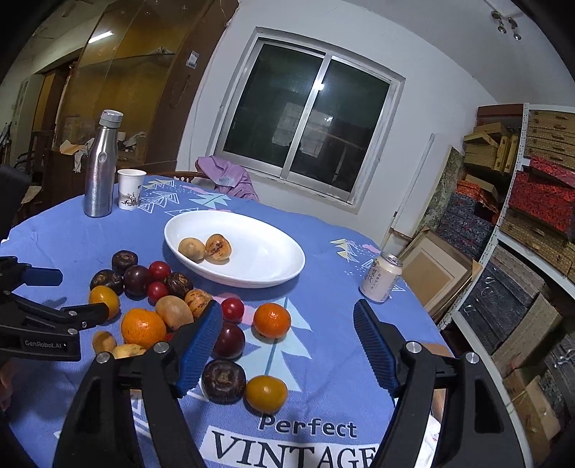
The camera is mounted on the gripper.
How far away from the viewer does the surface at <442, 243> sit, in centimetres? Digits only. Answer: 120.7
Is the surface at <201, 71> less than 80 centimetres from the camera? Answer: No
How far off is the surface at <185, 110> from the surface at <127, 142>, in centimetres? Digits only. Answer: 52.6
